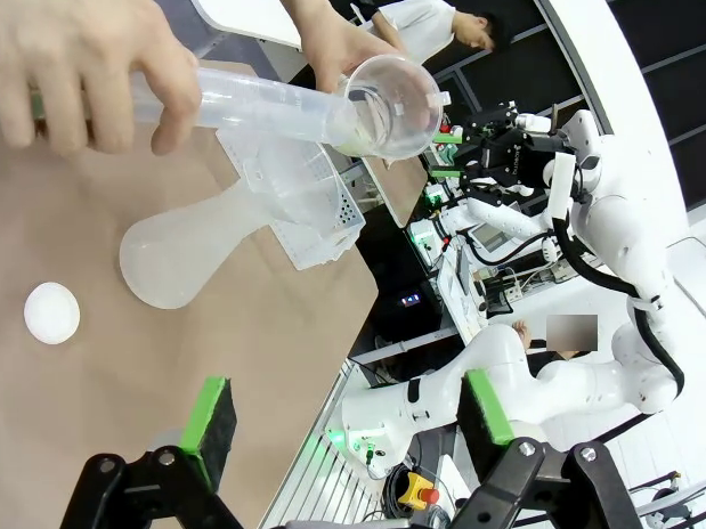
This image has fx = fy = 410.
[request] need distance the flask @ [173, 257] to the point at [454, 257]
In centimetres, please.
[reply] Approx. 196.6 centimetres
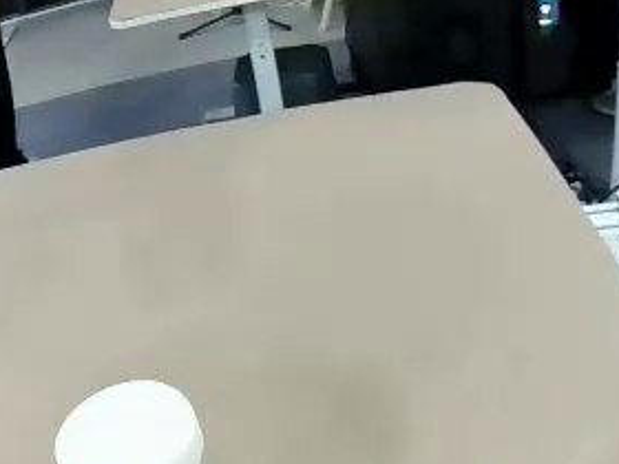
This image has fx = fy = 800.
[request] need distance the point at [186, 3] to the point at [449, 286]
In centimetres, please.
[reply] Approx. 121.7 centimetres
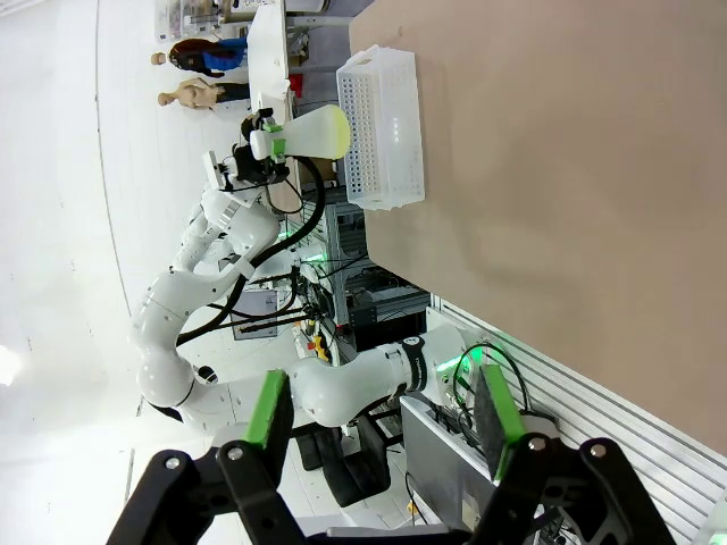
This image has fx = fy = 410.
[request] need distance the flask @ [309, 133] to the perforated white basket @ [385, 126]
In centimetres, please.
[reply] Approx. 13.7 centimetres
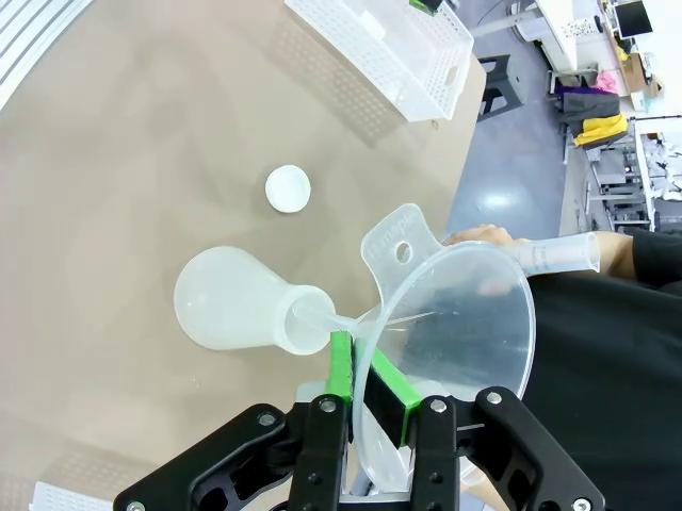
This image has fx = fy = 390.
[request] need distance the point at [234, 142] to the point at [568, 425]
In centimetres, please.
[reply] Approx. 49.8 centimetres
